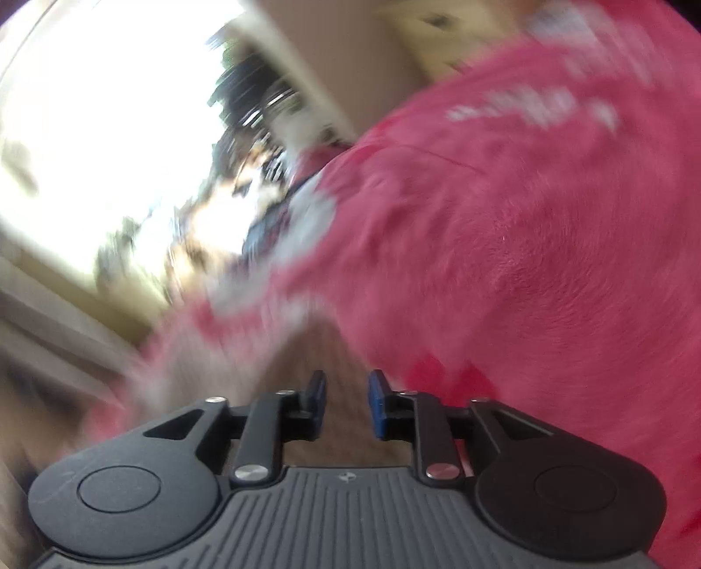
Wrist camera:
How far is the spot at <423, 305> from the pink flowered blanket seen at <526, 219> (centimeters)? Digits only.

9.3

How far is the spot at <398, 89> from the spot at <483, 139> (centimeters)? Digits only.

111.1

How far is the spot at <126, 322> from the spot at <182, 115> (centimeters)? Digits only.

173.9

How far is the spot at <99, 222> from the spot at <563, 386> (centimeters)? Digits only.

245.2

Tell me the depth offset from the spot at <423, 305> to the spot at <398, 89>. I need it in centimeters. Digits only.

90.4

